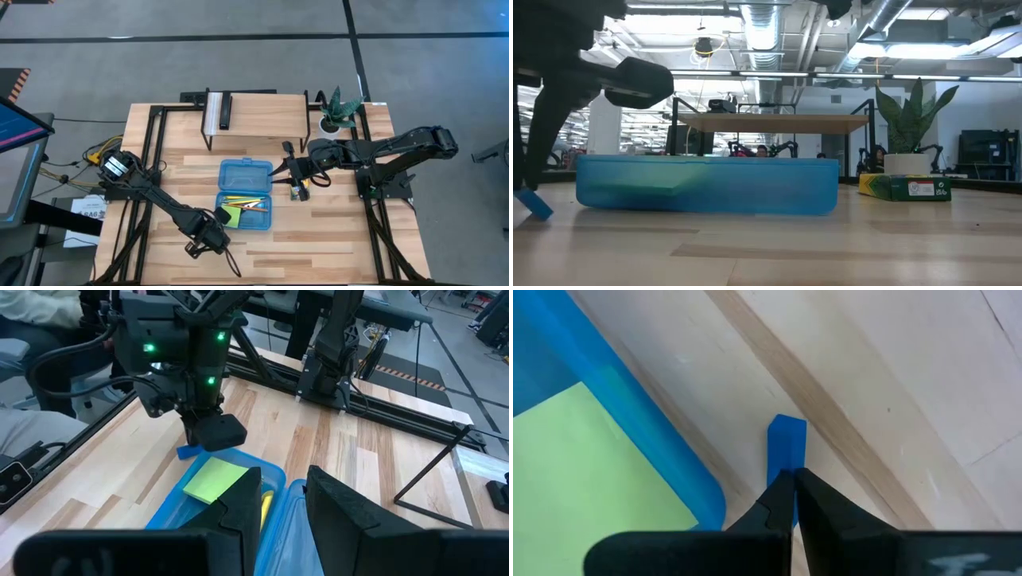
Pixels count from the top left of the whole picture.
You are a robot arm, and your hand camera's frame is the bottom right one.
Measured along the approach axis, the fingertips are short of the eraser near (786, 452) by 0.6 cm.
